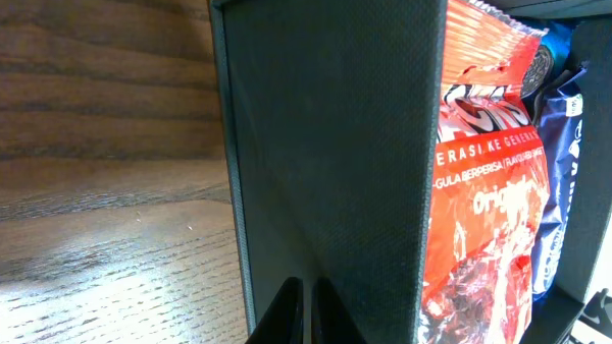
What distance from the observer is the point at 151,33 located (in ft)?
0.31

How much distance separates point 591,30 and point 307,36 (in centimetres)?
18.7

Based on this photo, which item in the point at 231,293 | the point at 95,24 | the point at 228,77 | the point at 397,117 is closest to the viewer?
the point at 397,117

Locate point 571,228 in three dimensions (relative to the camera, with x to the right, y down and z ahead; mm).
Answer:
(167, 36, 206)

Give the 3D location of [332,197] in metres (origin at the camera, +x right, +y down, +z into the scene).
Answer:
(0.006, 0.006, 0.081)

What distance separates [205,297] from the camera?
0.416ft

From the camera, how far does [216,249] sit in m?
0.12

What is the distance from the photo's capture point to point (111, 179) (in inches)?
3.85

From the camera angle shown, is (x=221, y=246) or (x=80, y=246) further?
(x=221, y=246)

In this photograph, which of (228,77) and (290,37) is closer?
(290,37)

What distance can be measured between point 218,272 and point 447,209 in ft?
0.28

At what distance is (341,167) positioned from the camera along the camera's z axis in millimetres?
76

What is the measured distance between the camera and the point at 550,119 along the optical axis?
174 millimetres

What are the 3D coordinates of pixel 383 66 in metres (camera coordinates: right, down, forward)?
(0.014, -0.020, 0.062)

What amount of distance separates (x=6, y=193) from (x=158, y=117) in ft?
0.14

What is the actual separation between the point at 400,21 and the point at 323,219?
48 mm

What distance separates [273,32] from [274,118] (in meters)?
0.02

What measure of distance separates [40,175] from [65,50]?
34 mm

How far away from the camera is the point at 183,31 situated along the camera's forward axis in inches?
3.96

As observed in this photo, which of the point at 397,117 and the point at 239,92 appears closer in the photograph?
the point at 397,117

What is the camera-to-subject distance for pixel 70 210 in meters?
0.09

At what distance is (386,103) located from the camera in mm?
63

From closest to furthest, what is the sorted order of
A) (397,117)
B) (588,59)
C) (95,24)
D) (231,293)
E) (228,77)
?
(397,117), (95,24), (228,77), (231,293), (588,59)
